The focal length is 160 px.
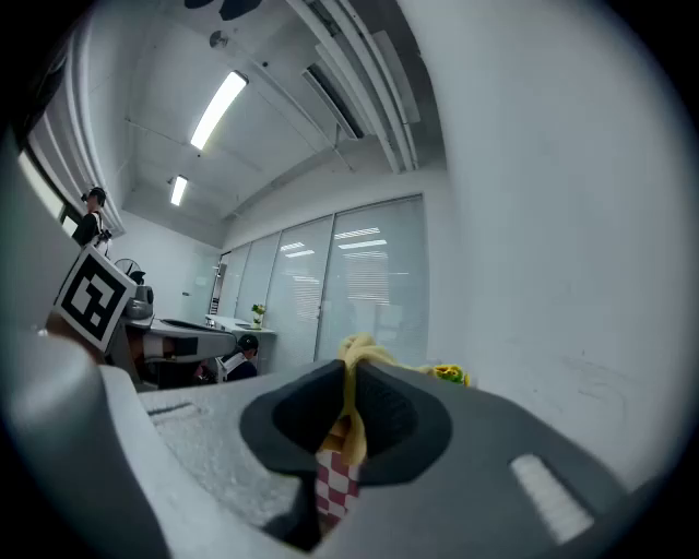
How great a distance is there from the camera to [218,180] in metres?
2.624

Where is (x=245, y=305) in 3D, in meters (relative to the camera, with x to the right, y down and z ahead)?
(-1.898, 0.465, 2.635)

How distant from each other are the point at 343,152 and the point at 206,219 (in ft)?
13.257

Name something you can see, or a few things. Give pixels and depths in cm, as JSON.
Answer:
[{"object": "yellow cloth", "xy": [357, 353], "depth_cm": 11.0}]

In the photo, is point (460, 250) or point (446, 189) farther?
point (446, 189)

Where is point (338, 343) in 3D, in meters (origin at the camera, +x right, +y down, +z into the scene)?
(-0.131, 0.634, 1.559)

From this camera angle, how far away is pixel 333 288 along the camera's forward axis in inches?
69.14

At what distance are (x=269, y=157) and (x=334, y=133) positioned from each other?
1.292 m

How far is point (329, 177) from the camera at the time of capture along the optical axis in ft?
7.581

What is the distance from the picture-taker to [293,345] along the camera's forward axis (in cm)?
183.6

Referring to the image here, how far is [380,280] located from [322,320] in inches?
29.61

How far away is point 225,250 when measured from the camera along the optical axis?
3.814 m

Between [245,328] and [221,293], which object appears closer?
[245,328]

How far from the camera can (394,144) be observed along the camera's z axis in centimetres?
155.6

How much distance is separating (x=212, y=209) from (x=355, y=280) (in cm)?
465.7

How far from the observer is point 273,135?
73.60 inches

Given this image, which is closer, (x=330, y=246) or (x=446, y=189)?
(x=446, y=189)

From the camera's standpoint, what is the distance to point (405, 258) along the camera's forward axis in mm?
1446
